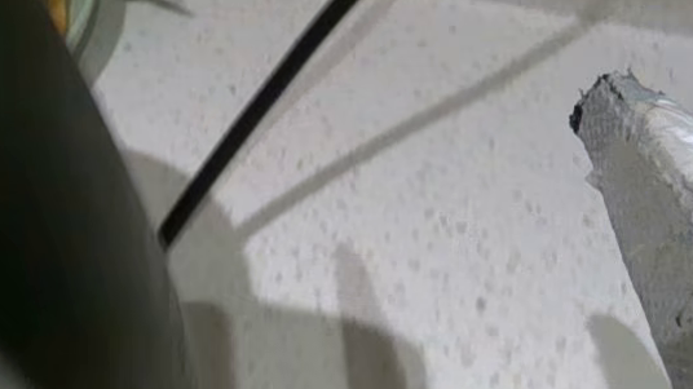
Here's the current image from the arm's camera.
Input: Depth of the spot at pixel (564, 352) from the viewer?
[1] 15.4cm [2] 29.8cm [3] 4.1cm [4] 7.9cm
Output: 2
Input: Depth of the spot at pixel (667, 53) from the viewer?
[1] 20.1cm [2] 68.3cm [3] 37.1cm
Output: 3
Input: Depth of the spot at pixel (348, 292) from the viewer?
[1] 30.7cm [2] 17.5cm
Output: 1
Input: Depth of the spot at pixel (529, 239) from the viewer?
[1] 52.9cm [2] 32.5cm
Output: 2
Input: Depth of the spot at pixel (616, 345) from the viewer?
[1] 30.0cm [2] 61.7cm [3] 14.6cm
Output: 1
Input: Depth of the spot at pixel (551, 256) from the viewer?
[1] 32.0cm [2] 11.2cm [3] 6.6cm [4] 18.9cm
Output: 1
